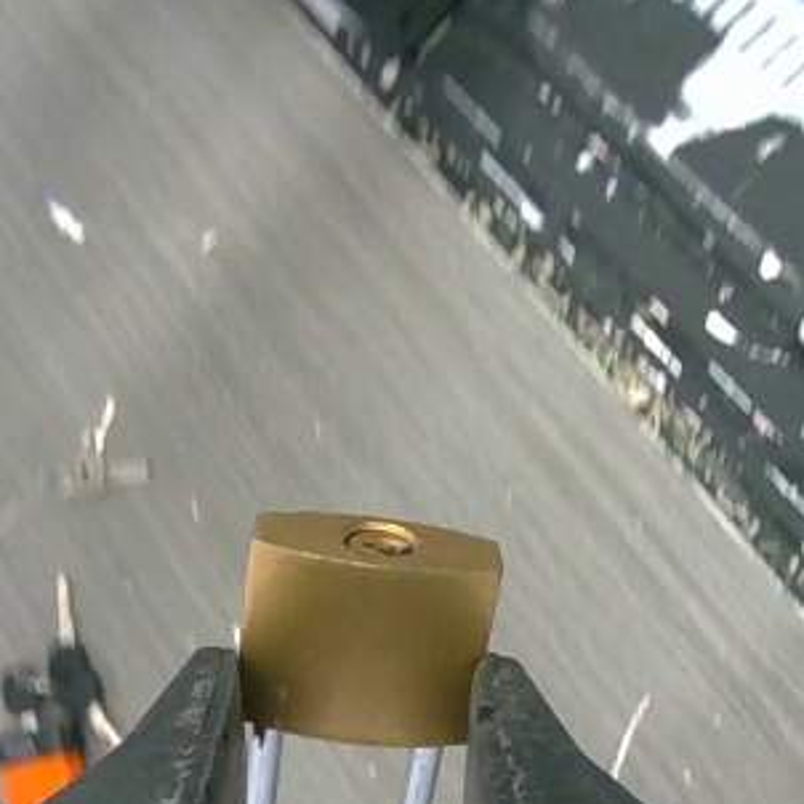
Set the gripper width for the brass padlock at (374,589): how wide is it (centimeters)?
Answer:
Width-wise, the brass padlock at (374,589) comes in at 2.9 centimeters.
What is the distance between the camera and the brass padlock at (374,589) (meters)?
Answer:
The distance from the camera to the brass padlock at (374,589) is 0.130 meters.
